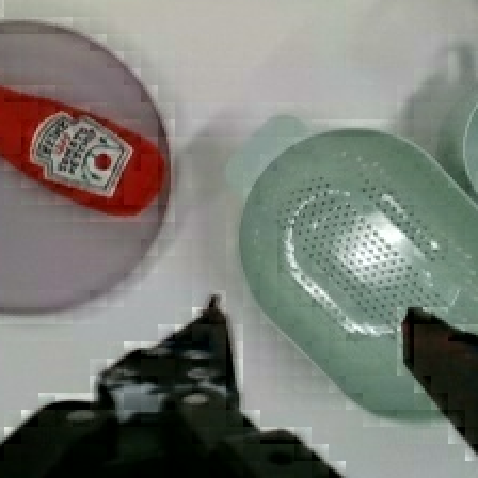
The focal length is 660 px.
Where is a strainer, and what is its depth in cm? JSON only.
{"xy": [383, 287], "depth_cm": 56.1}
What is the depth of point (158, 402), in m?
0.111
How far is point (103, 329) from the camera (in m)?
0.586
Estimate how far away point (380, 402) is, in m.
0.528
